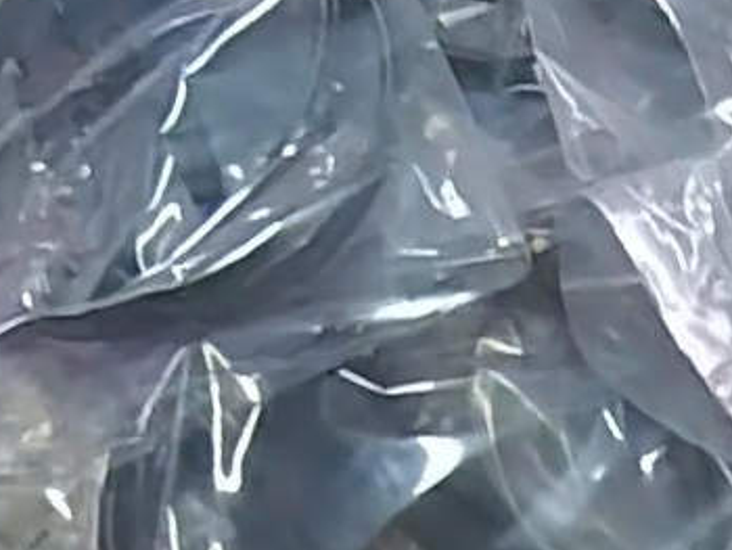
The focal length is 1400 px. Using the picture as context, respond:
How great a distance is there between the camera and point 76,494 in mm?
536

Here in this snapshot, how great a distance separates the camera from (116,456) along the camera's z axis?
527 millimetres

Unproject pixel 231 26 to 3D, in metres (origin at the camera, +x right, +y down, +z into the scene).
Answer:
(-0.058, -0.107, 0.611)

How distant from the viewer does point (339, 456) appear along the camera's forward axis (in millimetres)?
511

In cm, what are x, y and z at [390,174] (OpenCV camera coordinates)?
(0.9, -3.7, 52.1)

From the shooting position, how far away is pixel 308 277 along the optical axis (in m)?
0.55

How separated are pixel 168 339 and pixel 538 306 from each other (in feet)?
0.48

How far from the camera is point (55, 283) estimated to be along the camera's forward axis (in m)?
0.56

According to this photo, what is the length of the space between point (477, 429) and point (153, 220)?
17.9 centimetres

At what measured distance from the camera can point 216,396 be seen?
517mm

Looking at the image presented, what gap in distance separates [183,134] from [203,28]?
8.3 cm

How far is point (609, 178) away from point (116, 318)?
0.732 feet

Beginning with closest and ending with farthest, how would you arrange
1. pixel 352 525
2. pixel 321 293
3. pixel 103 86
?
1. pixel 352 525
2. pixel 321 293
3. pixel 103 86

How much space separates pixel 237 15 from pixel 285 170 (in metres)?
0.11

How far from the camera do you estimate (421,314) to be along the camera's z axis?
54.1 centimetres

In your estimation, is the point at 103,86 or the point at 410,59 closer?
the point at 410,59

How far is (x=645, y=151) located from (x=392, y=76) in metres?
0.13

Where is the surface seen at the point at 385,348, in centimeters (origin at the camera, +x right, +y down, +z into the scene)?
(0.8, 2.8, 54.0)

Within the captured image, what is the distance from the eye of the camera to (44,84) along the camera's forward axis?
686mm

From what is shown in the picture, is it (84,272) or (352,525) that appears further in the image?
(84,272)

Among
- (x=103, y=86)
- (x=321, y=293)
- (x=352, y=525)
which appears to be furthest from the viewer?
(x=103, y=86)

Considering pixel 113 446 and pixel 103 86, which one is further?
pixel 103 86

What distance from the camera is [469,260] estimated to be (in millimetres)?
516
